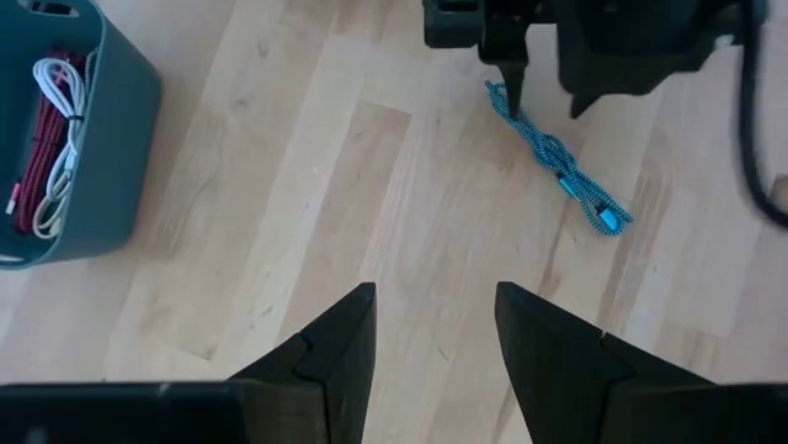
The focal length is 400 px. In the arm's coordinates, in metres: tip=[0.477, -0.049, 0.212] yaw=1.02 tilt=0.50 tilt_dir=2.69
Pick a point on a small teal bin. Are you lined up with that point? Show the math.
Small teal bin: at (124, 99)
Where the gripper would land: (426, 288)
Error right in the image ≈ -0.236 m
Error up in the image ≈ 0.149 m
Image right, in the arm's axes = (cos(yaw), sin(yaw)) = (cos(1.02), sin(1.02)) = (0.523, 0.852)
Image up, in the arm's axes = (-sin(yaw), cos(yaw)) = (-0.852, 0.523)
Move = error right × image right + error up × image up = -0.236 × (0.523, 0.852) + 0.149 × (-0.852, 0.523) = (-0.250, -0.123) m
Target = tip + move = (0.477, -0.049) + (-0.250, -0.123) = (0.227, -0.172) m
Distance to move = √((-0.250)² + (-0.123)²) = 0.279 m
Lined up (within 0.02 m)? 0.279 ≥ 0.02, so no
